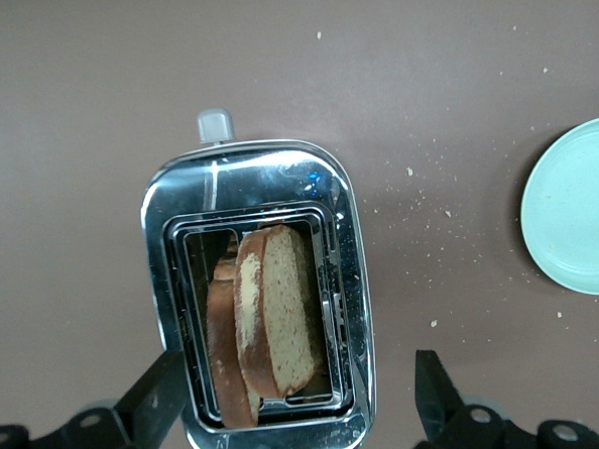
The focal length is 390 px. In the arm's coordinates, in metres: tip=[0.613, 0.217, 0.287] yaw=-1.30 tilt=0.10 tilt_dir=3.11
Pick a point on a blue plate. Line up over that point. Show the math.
Blue plate: pixel (583, 201)
Spot straight below the gripper: (315, 273)
Gap right in the image ≈ 0.293 m
Gap up in the image ≈ 0.018 m
Image right, in the arm's axes = (cos(yaw), sin(yaw)) = (cos(-1.30), sin(-1.30)) = (0.267, -0.964)
Image up, in the arm's axes = (-sin(yaw), cos(yaw)) = (0.964, 0.267)
Move = gap right × image right + gap up × image up = 0.293 × (0.267, -0.964) + 0.018 × (0.964, 0.267) = (0.096, -0.278) m
Goal = tip + move = (0.613, 0.217) + (0.096, -0.278) = (0.709, -0.061) m
Distance to move = √(0.096² + (-0.278)²) = 0.294 m
Lined up to begin with (within 0.02 m)? 0.294 ≥ 0.02, so no
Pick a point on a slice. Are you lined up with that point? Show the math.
Slice: pixel (278, 322)
Spot straight below the gripper: (315, 273)
Gap right in the image ≈ -0.020 m
Gap up in the image ≈ -0.017 m
Image right, in the arm's axes = (cos(yaw), sin(yaw)) = (cos(-1.30), sin(-1.30)) = (0.267, -0.964)
Image up, in the arm's axes = (-sin(yaw), cos(yaw)) = (0.964, 0.267)
Move = gap right × image right + gap up × image up = -0.020 × (0.267, -0.964) + (-0.017) × (0.964, 0.267) = (-0.022, 0.015) m
Goal = tip + move = (0.613, 0.217) + (-0.022, 0.015) = (0.591, 0.232) m
Distance to move = √((-0.022)² + 0.015²) = 0.027 m
Lined up (within 0.02 m)? 0.027 ≥ 0.02, so no
